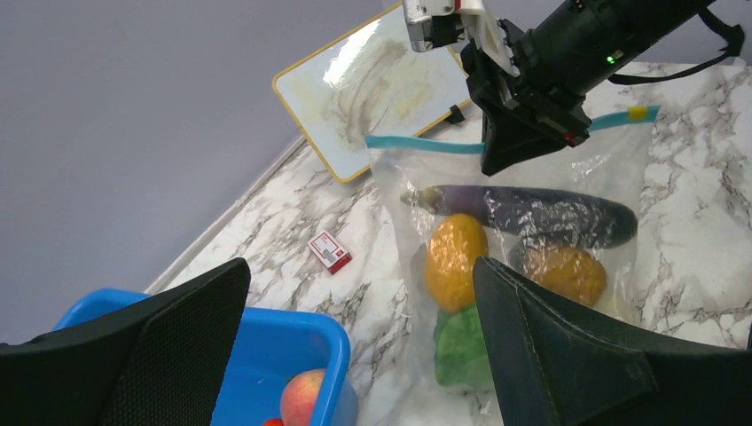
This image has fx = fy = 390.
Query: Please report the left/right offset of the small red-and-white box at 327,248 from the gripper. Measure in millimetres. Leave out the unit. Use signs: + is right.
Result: -66
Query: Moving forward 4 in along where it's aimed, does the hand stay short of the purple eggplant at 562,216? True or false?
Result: True.
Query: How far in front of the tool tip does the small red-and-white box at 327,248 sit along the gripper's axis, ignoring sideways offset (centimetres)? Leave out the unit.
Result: 24.4
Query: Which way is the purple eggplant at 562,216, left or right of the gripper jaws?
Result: right
